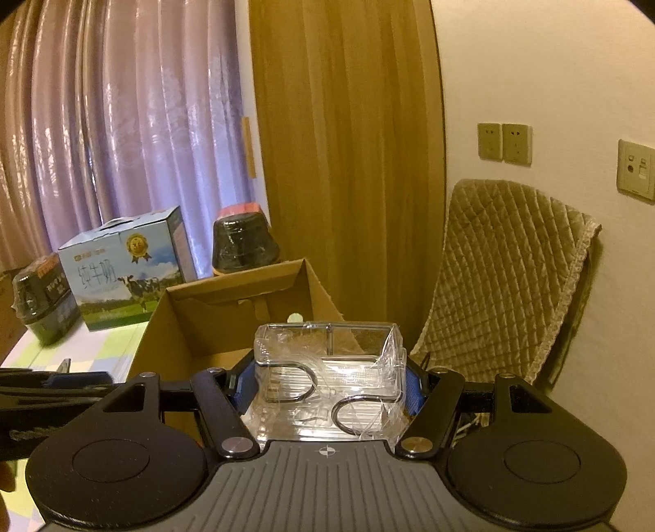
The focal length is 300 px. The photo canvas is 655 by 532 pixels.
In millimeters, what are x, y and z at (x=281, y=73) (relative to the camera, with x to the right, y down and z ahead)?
(-103, -478, 574)

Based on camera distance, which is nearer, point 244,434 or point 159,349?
point 244,434

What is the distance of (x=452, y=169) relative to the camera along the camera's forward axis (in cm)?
76.0

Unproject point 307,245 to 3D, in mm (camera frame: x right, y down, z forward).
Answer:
(-48, -95, 770)

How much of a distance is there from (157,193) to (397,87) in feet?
3.965

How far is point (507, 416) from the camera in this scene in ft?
0.201

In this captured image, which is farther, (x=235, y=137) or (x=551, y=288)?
(x=235, y=137)

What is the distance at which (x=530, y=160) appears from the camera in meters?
0.495

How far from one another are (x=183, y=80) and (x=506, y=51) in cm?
134.4

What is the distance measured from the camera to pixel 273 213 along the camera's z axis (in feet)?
2.334

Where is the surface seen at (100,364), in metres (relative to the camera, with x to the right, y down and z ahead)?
(-0.417, 0.148, 0.438)

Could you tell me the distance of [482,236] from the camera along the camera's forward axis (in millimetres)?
633

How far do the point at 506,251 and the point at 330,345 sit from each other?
580mm

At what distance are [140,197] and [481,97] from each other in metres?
1.482

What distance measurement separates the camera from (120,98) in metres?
1.041

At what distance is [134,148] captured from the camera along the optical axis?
1179 mm

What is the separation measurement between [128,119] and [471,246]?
1.555m

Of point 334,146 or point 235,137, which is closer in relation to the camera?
point 334,146

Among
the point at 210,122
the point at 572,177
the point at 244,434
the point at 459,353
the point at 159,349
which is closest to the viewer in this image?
the point at 244,434

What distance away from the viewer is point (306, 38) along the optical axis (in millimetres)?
547

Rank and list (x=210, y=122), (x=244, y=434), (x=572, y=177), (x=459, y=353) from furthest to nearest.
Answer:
1. (x=210, y=122)
2. (x=459, y=353)
3. (x=572, y=177)
4. (x=244, y=434)

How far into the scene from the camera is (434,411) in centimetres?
7.0

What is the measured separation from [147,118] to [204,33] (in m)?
0.503
